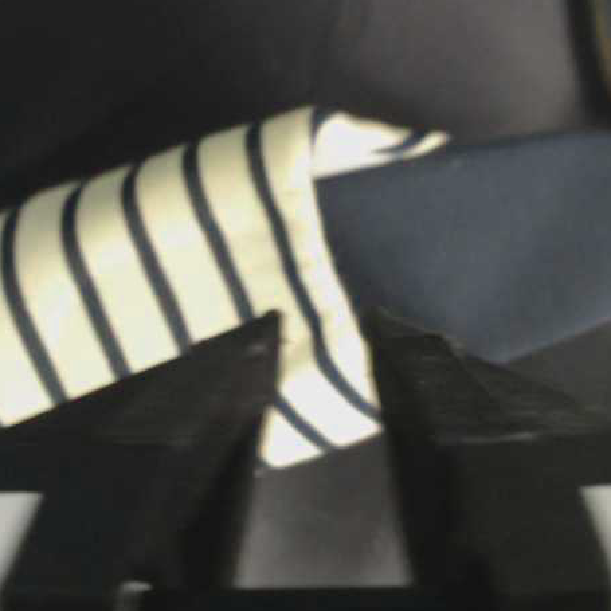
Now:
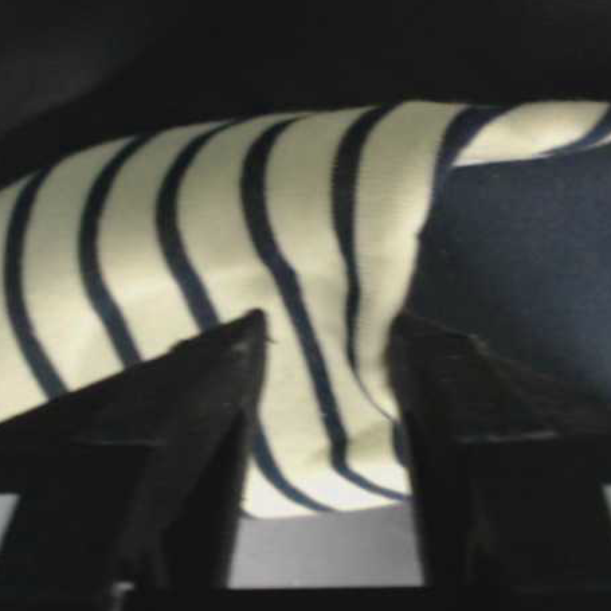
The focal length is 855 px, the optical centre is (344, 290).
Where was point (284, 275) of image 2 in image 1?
[213, 232]
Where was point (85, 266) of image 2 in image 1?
[65, 248]
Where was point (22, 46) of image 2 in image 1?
[4, 126]
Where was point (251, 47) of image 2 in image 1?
[170, 121]
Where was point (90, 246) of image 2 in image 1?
[69, 233]
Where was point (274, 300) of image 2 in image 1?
[207, 253]
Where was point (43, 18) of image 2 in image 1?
[21, 105]
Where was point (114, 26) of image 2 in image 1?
[72, 110]
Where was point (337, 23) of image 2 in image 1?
[228, 102]
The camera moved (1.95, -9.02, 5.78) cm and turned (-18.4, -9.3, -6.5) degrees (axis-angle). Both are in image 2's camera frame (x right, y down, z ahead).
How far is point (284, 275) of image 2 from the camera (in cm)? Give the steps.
Match in image 1: (213, 232)
Lens distortion: small
With the camera's turn undone = (213, 232) rotated by (18.4, 9.3, 6.5) degrees = (373, -66)
Shift in y = -66 - 275 = -341 px
Pixels from centre = -66 - 290 = -356 px
Depth = (focal length · move down - pixels from centre · move ahead) / shift = (855 · (-9.02) - (-356) · 5.78) / (-341) = (-7712.1 - (-2057.68)) / (-341) = -5654.42 / (-341) = 16.6 cm
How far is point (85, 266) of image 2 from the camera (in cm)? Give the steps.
Match in image 1: (65, 248)
Lens distortion: small
With the camera's turn undone = (65, 248) rotated by (18.4, 9.3, 6.5) degrees = (221, -60)
Shift in y = -60 - 266 = -326 px
Pixels from centre = -60 - 290 = -350 px
Depth = (focal length · move down - pixels from centre · move ahead) / shift = (855 · (-9.02) - (-350) · 5.78) / (-326) = (-7712.1 - (-2023)) / (-326) = -5689.1 / (-326) = 17.5 cm
